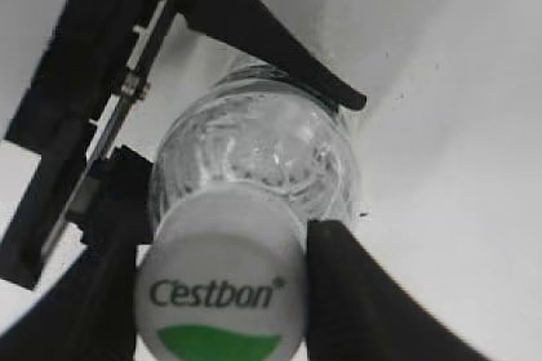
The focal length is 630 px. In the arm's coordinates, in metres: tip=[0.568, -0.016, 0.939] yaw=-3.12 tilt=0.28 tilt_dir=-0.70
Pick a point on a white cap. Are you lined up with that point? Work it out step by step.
White cap: pixel (221, 303)
Spot straight below the gripper: (224, 268)
Error right in the image ~ 0.003 m
Error up in the image ~ 0.004 m
Image right, in the arm's axes = (cos(yaw), sin(yaw)) = (cos(-3.12), sin(-3.12)) = (-1.000, -0.022)
Image up, in the arm's axes = (-sin(yaw), cos(yaw)) = (0.022, -1.000)
Move = error right * image right + error up * image up = 0.003 * (-1.000, -0.022) + 0.004 * (0.022, -1.000) = (-0.003, -0.004) m
Target = tip + move = (0.568, -0.016) + (-0.003, -0.004) = (0.565, -0.020) m
Distance to move = sqrt((-0.003)**2 + (-0.004)**2) = 0.005 m
Lined up (within 0.02 m)? 0.005 < 0.02, so yes
